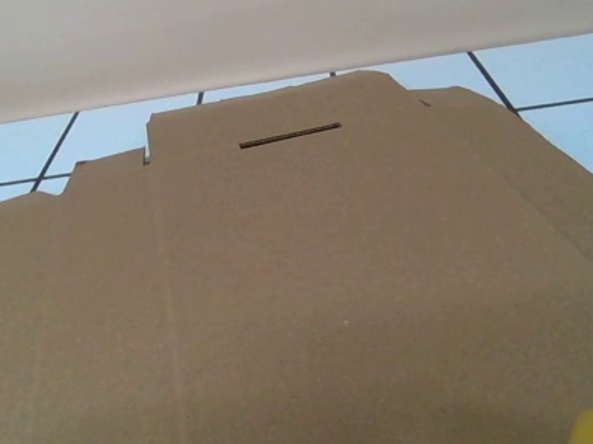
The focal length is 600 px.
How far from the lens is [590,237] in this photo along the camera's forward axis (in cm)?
25.0

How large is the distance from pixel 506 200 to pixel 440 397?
0.113 metres

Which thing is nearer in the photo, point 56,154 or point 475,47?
point 56,154

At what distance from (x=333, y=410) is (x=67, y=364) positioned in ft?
0.354

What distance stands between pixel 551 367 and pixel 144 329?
15.1 centimetres

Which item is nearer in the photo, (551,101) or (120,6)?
(551,101)

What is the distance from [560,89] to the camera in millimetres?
380

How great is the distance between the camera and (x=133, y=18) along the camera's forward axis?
455 mm

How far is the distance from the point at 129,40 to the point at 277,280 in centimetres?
29.6

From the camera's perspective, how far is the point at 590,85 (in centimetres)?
37.8

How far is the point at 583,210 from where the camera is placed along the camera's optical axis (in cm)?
26.5

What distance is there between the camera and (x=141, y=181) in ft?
1.074

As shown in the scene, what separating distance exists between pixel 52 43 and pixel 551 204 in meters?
0.386

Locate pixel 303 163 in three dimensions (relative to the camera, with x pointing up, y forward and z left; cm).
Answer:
(3.1, 32.4, -0.3)

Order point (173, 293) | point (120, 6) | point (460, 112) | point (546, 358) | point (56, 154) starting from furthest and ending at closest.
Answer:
1. point (120, 6)
2. point (56, 154)
3. point (460, 112)
4. point (173, 293)
5. point (546, 358)

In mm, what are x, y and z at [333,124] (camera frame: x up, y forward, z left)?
(57, 351, -21)

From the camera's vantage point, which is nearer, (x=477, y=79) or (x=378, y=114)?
(x=378, y=114)

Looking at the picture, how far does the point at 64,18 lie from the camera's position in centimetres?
45.3

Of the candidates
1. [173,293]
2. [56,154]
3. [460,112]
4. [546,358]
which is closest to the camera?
[546,358]

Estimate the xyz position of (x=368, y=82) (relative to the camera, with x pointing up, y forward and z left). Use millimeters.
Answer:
(89, 385, -45)

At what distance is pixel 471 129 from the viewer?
1.099 ft

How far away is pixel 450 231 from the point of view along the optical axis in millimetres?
265

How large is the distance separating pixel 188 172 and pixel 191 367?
136mm
